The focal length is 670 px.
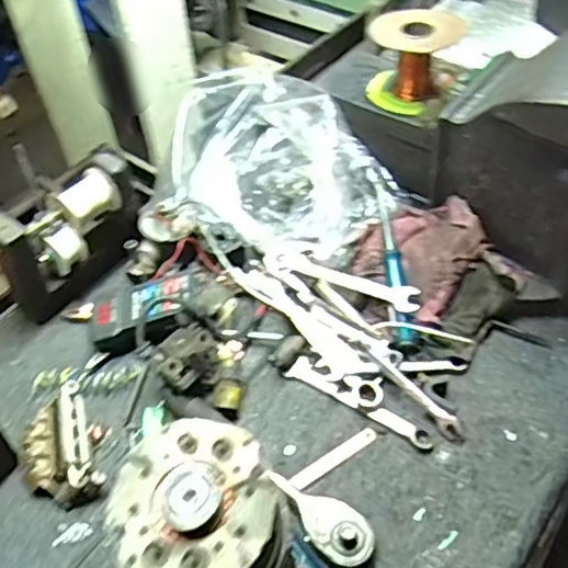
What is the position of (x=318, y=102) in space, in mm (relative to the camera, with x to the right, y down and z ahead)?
(40, -209, 757)

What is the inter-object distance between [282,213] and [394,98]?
19.9cm

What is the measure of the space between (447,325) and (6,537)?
45.8 centimetres

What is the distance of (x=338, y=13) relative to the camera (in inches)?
52.71

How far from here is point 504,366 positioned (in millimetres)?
684

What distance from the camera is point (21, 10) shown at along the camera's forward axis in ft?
3.423

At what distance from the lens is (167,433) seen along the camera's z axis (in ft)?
1.000

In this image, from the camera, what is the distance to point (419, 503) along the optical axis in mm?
605

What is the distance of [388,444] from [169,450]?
0.377 m

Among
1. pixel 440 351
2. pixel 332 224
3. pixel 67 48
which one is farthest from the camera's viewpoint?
pixel 67 48

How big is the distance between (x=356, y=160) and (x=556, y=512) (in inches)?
16.05

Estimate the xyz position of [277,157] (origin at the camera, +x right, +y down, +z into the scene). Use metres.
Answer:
(-0.008, -0.161, 0.834)

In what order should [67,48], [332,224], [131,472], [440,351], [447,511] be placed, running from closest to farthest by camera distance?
[131,472]
[447,511]
[440,351]
[332,224]
[67,48]

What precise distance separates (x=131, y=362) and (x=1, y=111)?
2.293 feet

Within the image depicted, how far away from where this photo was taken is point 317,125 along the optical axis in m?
0.743

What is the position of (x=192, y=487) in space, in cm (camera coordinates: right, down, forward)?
(-3.9, 8.5, 28.5)

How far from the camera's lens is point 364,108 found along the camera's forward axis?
0.747 m

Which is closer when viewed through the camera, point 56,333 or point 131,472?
point 131,472

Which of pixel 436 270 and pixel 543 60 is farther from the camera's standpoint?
pixel 436 270

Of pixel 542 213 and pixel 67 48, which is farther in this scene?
pixel 67 48

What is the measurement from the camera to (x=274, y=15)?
1.435 meters

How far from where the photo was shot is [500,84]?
0.667 meters

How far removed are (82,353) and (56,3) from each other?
0.674 metres
